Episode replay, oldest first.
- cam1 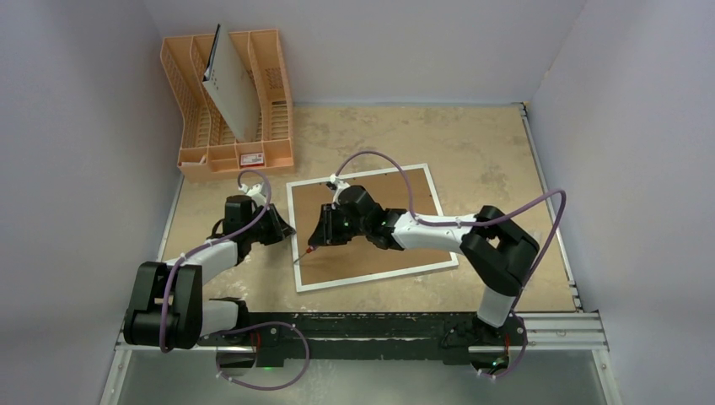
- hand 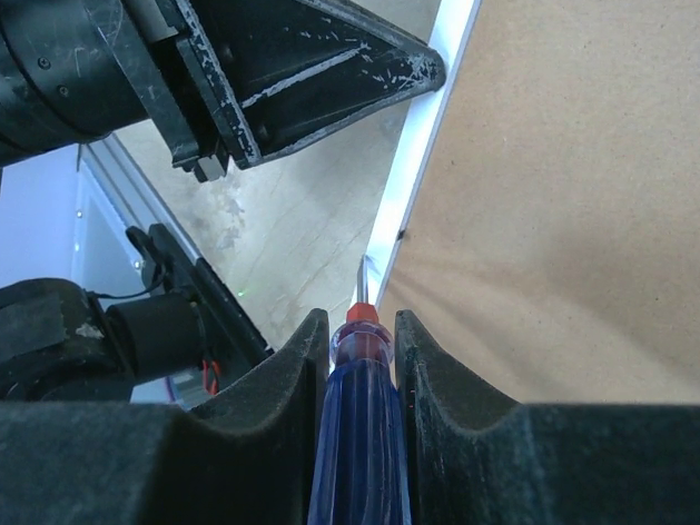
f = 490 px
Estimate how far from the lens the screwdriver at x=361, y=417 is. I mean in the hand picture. 111 millimeters
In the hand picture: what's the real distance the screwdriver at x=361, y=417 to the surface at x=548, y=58 137 millimeters
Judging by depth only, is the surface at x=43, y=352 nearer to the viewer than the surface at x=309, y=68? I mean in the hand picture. nope
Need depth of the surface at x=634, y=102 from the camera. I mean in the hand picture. 148 millimeters
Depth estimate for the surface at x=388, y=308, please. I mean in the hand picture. 245 millimeters
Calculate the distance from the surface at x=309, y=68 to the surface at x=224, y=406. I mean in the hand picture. 134 millimeters
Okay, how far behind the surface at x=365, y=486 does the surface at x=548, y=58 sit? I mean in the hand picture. 68 millimeters
